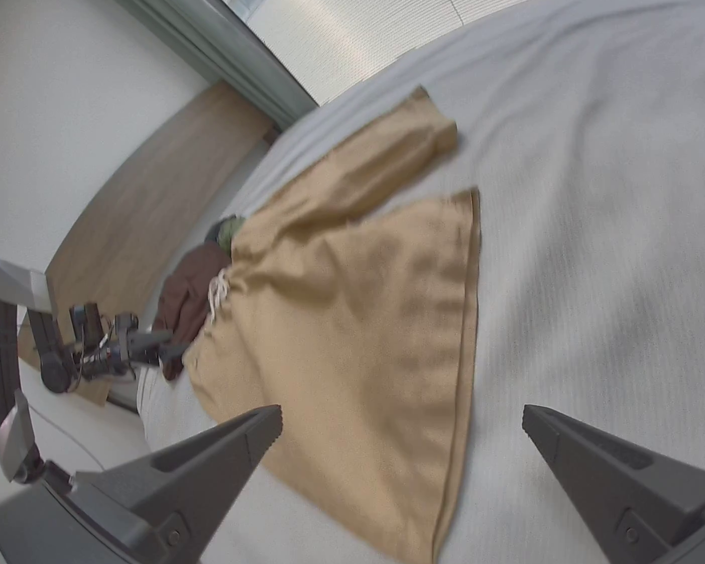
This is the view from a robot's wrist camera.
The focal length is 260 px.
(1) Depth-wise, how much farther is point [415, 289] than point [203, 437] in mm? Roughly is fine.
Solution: Around 97 millimeters
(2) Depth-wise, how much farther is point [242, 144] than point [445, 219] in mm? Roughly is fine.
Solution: Around 1017 millimeters
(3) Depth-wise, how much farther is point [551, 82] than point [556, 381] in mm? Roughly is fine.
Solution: Around 90 millimeters
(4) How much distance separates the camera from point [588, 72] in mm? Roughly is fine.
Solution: Around 149 millimeters
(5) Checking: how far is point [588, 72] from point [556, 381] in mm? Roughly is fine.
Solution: Around 309 millimeters
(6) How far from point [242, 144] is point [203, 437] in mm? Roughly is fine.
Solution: Around 1438 millimeters
